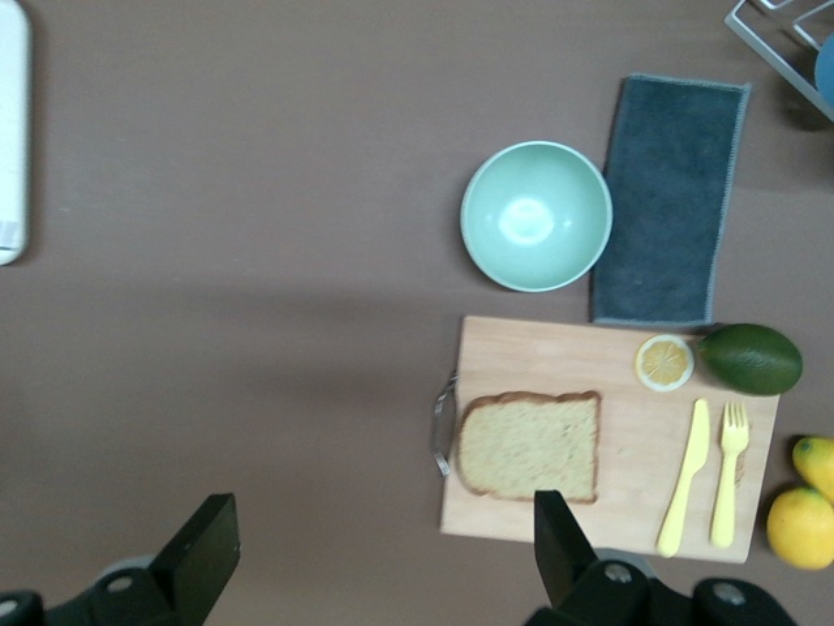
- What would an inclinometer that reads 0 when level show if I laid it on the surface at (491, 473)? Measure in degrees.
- 11 degrees
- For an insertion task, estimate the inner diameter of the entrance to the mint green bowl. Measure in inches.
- 5 inches
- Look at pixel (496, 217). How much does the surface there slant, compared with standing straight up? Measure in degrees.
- 71 degrees
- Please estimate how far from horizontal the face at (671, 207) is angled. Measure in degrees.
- 1 degree
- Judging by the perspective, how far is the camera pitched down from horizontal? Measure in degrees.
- 82 degrees
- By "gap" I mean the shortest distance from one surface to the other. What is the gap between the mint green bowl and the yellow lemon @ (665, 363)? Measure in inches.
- 4 inches
